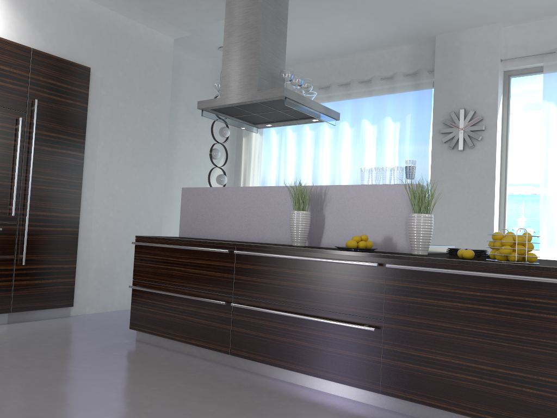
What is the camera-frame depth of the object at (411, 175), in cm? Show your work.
Edges: (410, 165), (409, 183)
Actual size across the line of sight ≈ 11.4 cm
Size in the image = √((410 - 409)² + (183 - 165)²) = 18 px
Focal length ≈ 480 px
Depth = focal length · actual size / size in the image = 480 · 11.4 / 18 = 304.0 cm
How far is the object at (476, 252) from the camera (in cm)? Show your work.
Edges: (446, 253), (488, 254)
Actual size across the line of sight ≈ 26.7 cm
Size in the image = √((488 - 446)² + (254 - 253)²) = 42 px
Depth = focal length · actual size / size in the image = 480 · 26.7 / 42 = 305.1 cm
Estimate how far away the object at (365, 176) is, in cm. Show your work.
Edges: (365, 167), (365, 184)
Actual size across the line of sight ≈ 11.7 cm
Size in the image = 184 - 167 = 17 px
Depth = focal length · actual size / size in the image = 480 · 11.7 / 17 = 330.4 cm
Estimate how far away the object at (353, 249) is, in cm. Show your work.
Edges: (336, 248), (375, 250)
Actual size across the line of sight ≈ 24.9 cm
Size in the image = √((375 - 336)² + (250 - 248)²) = 39 px
Depth = focal length · actual size / size in the image = 480 · 24.9 / 39 = 306.5 cm
